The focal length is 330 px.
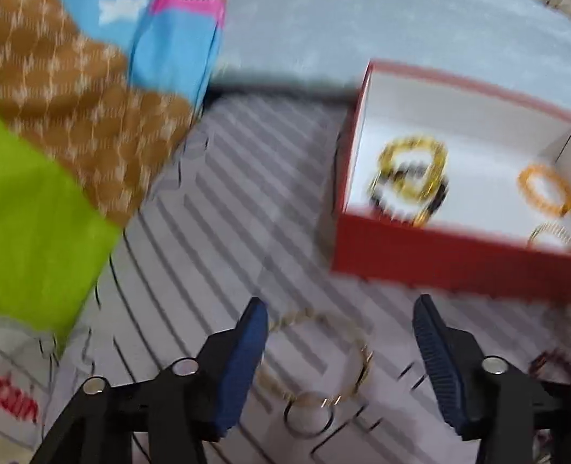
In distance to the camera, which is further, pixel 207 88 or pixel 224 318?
pixel 207 88

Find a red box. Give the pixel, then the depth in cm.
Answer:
(479, 272), 16.8 cm

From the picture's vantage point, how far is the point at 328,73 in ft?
0.99

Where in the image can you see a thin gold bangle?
[322, 364]

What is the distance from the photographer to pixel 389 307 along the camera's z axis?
7.55 inches

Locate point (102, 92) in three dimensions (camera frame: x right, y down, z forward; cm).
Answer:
(-18.3, -12.8, 26.6)

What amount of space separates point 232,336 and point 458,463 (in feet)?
0.49

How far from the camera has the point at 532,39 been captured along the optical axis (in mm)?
454

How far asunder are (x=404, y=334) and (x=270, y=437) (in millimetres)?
97

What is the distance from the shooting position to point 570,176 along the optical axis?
23.8 centimetres

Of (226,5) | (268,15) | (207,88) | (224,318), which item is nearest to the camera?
(224,318)

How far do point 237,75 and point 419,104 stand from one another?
188 millimetres

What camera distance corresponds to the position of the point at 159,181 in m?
0.27

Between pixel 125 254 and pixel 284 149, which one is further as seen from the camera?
pixel 284 149

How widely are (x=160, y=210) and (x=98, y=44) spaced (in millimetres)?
194

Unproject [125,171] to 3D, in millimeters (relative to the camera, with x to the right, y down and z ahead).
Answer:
(-161, -57, 300)

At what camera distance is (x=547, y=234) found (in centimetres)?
21.5

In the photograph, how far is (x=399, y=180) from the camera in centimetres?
25.0

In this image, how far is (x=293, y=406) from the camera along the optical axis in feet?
0.53
